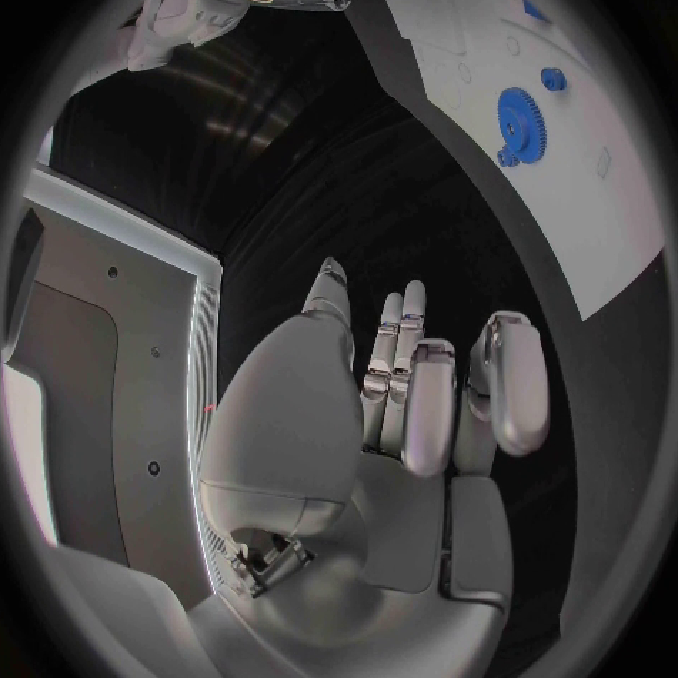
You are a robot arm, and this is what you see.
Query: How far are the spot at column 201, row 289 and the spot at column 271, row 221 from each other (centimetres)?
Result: 85.7 centimetres
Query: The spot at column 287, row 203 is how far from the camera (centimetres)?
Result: 103.6 centimetres
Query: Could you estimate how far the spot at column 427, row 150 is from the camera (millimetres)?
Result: 559 millimetres
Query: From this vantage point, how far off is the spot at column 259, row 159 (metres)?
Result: 1.037 metres
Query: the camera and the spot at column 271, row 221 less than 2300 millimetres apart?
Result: Yes
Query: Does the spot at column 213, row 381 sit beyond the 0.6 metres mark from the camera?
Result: Yes
